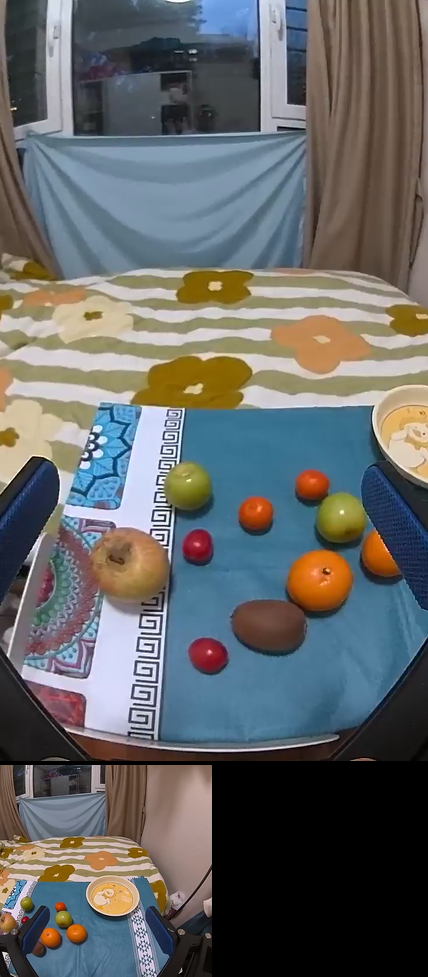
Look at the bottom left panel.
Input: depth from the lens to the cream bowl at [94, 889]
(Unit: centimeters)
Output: Somewhere near 45.5 cm.
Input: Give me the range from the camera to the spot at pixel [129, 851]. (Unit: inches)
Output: Somewhere near 45.2 in.
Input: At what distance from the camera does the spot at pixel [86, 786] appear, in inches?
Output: Maybe 48.7 in.
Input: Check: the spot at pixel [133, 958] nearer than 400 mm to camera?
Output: yep
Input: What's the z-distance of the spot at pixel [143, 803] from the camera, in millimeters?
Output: It's roughly 1242 mm from the lens.
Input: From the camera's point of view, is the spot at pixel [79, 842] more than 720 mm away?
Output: yep
